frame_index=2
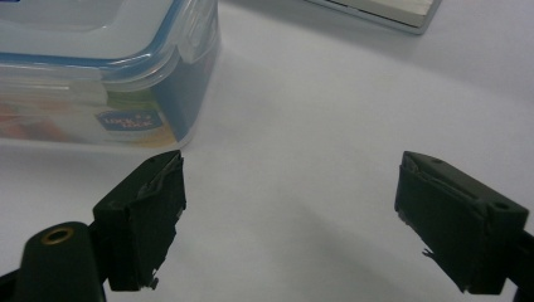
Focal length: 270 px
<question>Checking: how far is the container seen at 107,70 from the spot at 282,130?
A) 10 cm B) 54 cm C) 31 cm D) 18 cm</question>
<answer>A)</answer>
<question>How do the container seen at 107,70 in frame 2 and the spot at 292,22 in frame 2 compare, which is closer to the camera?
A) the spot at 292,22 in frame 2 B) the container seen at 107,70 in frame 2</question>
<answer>B)</answer>
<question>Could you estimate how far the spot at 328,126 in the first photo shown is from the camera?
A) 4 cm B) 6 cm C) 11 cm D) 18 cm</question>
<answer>D)</answer>
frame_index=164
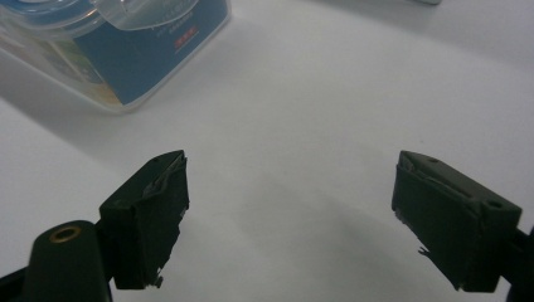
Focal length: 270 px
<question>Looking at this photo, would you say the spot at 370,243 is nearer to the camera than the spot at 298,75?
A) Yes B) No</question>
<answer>A)</answer>
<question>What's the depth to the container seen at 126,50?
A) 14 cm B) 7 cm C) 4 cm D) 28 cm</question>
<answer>A)</answer>
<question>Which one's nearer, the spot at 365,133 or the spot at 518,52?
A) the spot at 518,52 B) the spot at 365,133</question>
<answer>B)</answer>
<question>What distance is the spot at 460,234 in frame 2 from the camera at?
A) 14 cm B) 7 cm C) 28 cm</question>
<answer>B)</answer>
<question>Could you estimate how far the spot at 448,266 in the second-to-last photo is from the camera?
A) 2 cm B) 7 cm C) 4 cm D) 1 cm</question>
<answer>B)</answer>
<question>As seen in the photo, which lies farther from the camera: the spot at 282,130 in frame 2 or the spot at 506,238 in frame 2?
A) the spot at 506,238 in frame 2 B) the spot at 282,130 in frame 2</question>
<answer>B)</answer>
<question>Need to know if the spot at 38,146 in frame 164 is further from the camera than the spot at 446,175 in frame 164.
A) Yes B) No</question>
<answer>A)</answer>
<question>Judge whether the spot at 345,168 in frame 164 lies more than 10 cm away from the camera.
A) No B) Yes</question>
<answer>B)</answer>
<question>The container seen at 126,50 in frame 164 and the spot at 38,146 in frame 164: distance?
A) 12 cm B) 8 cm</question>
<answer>B)</answer>
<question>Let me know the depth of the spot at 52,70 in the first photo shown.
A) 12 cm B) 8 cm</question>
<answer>A)</answer>
